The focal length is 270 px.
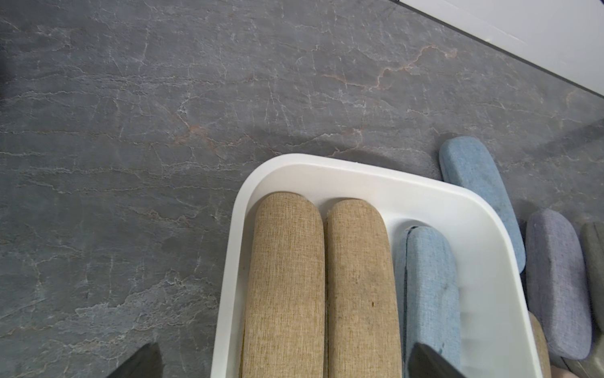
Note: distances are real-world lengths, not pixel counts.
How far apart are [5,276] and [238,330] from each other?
16.3cm

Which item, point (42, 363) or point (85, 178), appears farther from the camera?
point (85, 178)

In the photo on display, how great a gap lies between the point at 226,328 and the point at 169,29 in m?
0.282

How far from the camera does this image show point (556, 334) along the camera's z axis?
29.5 centimetres

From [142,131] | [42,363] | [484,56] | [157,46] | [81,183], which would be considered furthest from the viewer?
[484,56]

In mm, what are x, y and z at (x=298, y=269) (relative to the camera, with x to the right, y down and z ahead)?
(-3, 58, 206)

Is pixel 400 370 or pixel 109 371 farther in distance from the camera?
pixel 400 370

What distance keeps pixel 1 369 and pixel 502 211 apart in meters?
0.452

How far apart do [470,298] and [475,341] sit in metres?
0.036

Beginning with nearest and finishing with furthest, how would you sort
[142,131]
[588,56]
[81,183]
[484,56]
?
[81,183]
[142,131]
[484,56]
[588,56]

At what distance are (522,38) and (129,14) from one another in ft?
2.085

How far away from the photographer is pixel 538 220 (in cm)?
36.3

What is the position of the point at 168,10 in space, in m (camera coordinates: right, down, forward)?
(-0.144, -0.178, 0.289)

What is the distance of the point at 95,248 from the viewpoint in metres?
0.196

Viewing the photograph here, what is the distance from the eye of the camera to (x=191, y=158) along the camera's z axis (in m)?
0.245

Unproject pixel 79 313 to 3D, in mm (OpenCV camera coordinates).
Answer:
(-158, 83, 180)

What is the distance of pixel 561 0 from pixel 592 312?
1.483 ft

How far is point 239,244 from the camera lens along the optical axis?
16.6 centimetres

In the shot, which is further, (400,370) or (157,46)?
(157,46)

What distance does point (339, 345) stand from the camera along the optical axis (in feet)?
0.658

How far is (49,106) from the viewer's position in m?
0.216

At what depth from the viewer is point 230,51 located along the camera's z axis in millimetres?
299

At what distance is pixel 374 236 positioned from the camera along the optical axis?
0.777ft
